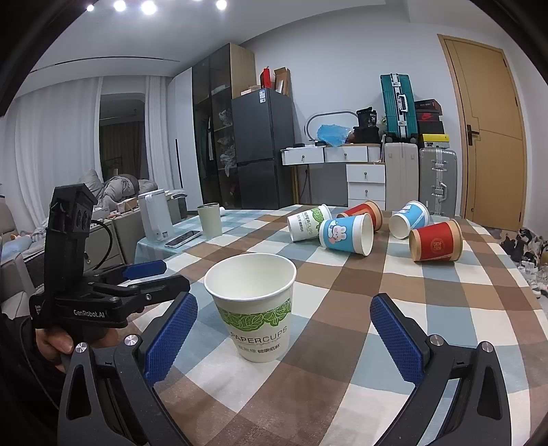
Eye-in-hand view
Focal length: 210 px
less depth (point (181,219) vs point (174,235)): Point (174,235)
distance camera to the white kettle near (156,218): 0.83m
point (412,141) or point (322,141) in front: Point (412,141)
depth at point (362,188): 1.69m
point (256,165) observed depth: 2.32m
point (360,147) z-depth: 1.63m
